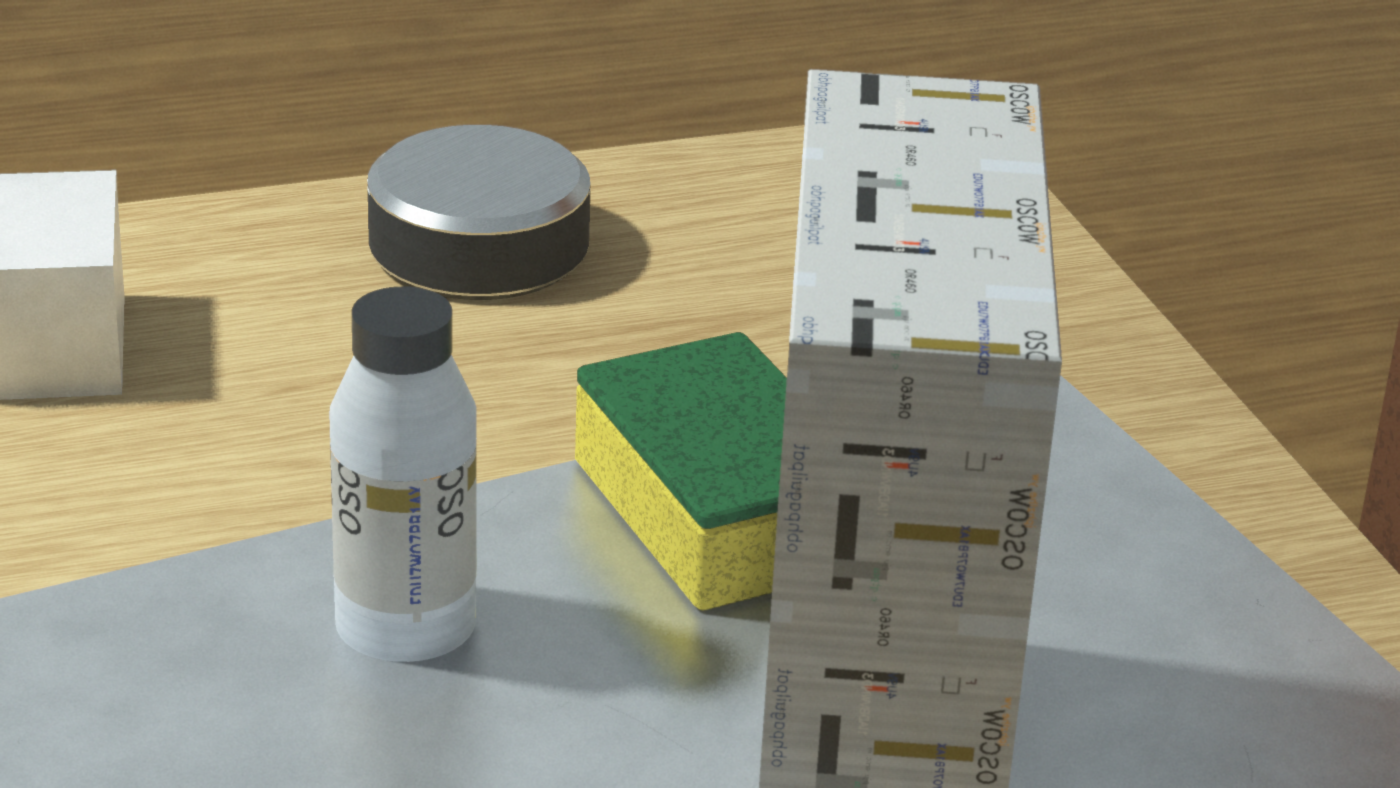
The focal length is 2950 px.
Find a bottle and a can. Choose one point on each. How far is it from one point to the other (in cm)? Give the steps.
Bottle: at (403, 482), depth ≈ 88.3 cm
Can: at (478, 211), depth ≈ 109.8 cm
Difference in the image plane ≈ 9.5 cm
Depth difference = 109.8 - 88.3 = 21.5 cm
Distance = √(difference in the image plane² + depth difference²) = √(9.5² + 21.5²) = 23.5 cm
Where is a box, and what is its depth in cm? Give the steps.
Position in the image: (912, 435)
Opposite edges: (783, 428), (1050, 446)
Size in pixels = √((1050 - 783)² + (446 - 428)²) = 268 px
Real size ≈ 6.6 cm
Distance from the camera = focal length × real size / size in pixels = 2950 × 6.6 / 268 = 72.6 cm
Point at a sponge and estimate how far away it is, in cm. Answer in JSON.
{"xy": [691, 459], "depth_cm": 95.3}
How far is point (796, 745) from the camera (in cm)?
77.6
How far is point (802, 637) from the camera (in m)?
0.757
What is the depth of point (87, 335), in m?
1.030
